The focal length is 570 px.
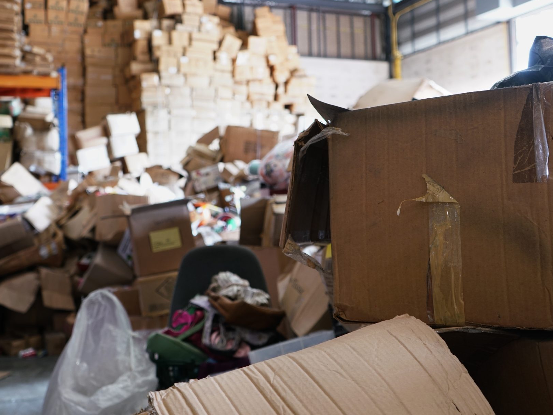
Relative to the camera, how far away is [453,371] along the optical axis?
31.2 inches

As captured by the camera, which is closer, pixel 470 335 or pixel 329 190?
pixel 470 335

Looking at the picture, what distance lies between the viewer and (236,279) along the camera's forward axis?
7.08ft

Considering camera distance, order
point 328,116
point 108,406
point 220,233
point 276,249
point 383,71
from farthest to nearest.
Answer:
1. point 383,71
2. point 220,233
3. point 276,249
4. point 108,406
5. point 328,116

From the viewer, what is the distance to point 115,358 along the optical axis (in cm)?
214

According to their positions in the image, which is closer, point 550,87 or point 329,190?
point 550,87

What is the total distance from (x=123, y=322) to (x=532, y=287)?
1.68 meters

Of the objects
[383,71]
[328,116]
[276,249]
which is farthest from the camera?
[383,71]

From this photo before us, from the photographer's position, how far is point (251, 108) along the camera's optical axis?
832 cm

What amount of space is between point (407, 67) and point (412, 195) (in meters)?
9.90

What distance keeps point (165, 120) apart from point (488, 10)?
4.44m

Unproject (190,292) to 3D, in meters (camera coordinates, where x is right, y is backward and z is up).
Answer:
(-0.34, -2.30, -0.34)

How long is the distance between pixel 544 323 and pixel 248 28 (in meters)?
9.08

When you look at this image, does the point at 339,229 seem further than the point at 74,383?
No

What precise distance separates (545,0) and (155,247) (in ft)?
19.9

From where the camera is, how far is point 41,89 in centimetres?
604

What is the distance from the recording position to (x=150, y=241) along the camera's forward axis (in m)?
3.24

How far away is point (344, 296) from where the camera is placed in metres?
1.09

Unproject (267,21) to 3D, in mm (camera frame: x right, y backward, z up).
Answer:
(-132, -8709, 2882)

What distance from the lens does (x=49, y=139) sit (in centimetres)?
608

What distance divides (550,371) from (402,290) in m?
0.26

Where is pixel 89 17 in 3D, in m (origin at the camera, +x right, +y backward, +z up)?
(-2.65, -7.99, 2.70)

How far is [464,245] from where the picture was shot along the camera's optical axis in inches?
38.0
